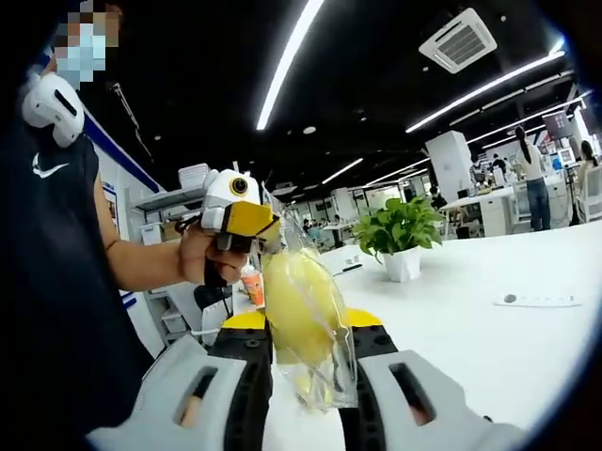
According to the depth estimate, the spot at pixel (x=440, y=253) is 2.6ft from the camera.
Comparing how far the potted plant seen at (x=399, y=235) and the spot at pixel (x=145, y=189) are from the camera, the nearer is the potted plant seen at (x=399, y=235).
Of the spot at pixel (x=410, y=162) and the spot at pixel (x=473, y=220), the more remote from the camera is the spot at pixel (x=410, y=162).
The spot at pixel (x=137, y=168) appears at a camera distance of 6.9ft.
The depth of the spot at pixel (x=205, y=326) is 3.3ft.
